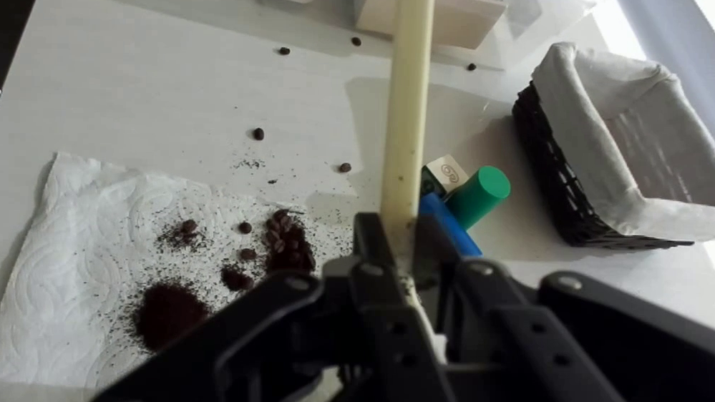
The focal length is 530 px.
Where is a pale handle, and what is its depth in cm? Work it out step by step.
Pixel: (408, 104)
Edge pixels: (387, 118), (425, 121)
Span in pixels = √((425 - 387)² + (121 - 118)²) = 38 px
True span ≈ 1.2 cm
Distance = focal length × true span / span in pixels = 530 × 1.2 / 38 = 16.7 cm
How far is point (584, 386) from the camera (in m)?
0.081
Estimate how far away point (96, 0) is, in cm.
43.7
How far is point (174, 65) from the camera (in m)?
0.427
